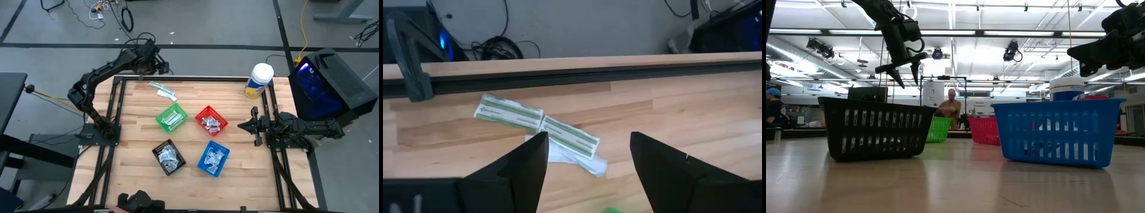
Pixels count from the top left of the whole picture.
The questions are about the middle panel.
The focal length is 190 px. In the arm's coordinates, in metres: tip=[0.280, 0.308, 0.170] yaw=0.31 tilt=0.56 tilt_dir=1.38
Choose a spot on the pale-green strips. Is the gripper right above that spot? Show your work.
Pale-green strips: pixel (535, 121)
Going straight down, the gripper lands at: (546, 137)
Gap right in the picture ~ -0.016 m
Gap up in the picture ~ 0.023 m
Picture right, in the arm's axes = (cos(yaw), sin(yaw)) = (cos(0.31), sin(0.31)) = (0.952, 0.305)
Picture up, in the arm's axes = (-sin(yaw), cos(yaw)) = (-0.305, 0.952)
Move = gap right * picture right + gap up * picture up = -0.016 * (0.952, 0.305) + 0.023 * (-0.305, 0.952) = (-0.022, 0.017) m
Target = tip + move = (0.280, 0.308) + (-0.022, 0.017) = (0.258, 0.325) m
Distance to move = sqrt((-0.022)**2 + 0.017**2) = 0.028 m
Lined up (within 0.02 m)? 0.028 >= 0.02, so no
